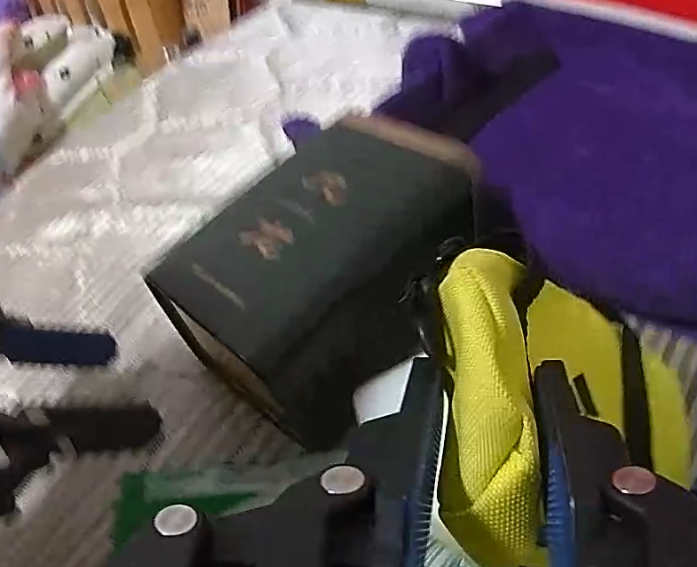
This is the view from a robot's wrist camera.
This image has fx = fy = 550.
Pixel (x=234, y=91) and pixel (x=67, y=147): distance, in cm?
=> 16.0 cm
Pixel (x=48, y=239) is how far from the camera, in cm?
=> 33.6 cm
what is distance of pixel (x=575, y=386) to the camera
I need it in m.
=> 0.121 m
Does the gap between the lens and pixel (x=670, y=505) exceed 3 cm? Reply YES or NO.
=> YES
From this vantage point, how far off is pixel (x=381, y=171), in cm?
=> 20.6 cm
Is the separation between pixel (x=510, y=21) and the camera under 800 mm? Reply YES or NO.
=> YES
